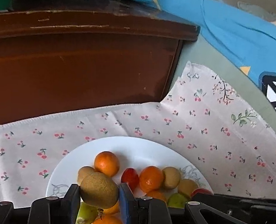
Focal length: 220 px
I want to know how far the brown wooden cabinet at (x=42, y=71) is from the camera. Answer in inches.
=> 10.5
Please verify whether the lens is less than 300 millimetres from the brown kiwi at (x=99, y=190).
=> yes
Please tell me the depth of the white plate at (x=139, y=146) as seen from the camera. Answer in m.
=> 0.300
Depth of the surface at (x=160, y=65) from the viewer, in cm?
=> 38.8
